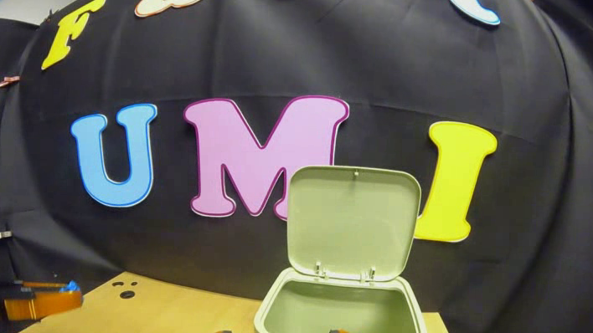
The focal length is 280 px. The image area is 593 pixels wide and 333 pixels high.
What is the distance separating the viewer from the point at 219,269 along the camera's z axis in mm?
662

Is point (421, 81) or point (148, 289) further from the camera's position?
point (148, 289)

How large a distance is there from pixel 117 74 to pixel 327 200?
62.8 cm

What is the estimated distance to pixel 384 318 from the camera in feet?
1.21

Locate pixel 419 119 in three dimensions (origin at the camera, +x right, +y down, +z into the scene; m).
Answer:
(0.242, -0.118, 0.494)

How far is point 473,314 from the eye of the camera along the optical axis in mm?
539

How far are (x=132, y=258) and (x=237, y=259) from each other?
0.40 m

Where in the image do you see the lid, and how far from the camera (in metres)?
(353,221), 0.371 metres

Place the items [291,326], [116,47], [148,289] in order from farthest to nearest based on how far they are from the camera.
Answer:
[148,289] → [116,47] → [291,326]

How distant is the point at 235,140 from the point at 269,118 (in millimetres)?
86

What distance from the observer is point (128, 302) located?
1.919 ft

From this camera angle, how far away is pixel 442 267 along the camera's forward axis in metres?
0.54

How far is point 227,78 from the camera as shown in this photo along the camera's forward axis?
536mm

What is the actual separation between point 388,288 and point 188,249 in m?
0.53

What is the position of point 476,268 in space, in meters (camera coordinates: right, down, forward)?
(0.465, 0.260, 0.523)

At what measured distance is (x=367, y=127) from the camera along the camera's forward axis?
1.685 feet

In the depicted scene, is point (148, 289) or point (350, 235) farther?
point (148, 289)

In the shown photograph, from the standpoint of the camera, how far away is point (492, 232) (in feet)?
1.63
